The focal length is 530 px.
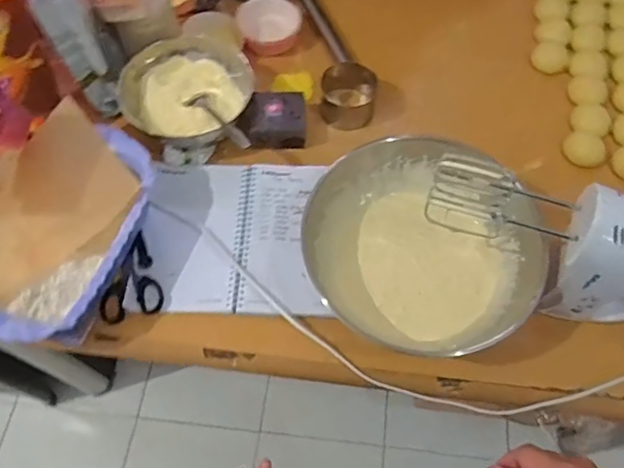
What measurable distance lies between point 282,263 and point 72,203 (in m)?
0.254

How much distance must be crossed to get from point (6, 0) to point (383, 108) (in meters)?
0.471

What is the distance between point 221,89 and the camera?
0.753m

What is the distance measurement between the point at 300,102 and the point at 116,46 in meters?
0.277

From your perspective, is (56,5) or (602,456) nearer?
(56,5)

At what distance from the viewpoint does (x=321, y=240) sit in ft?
2.018

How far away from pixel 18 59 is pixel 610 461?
4.749 feet

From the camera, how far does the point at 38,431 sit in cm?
136.5

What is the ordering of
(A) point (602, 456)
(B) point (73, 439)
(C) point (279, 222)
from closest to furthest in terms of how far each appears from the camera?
(C) point (279, 222) → (A) point (602, 456) → (B) point (73, 439)

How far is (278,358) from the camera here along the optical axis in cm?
61.4

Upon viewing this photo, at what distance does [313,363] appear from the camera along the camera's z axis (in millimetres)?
610

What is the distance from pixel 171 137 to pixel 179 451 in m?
0.832

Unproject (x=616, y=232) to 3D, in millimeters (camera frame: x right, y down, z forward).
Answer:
(280, -1, 475)

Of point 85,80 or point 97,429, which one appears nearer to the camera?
point 85,80

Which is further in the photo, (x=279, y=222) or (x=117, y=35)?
(x=117, y=35)

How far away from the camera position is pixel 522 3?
857 mm

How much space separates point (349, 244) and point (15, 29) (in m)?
0.458

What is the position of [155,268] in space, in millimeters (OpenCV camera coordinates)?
(-192, 43, 656)

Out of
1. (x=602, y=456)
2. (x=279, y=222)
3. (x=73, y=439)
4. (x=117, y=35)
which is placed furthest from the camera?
(x=73, y=439)

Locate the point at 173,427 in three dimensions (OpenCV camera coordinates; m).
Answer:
(-0.327, 0.457, 1.243)

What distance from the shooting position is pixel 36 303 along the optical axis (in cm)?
59.5

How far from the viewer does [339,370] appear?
1.983ft

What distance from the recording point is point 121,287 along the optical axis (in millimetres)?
647
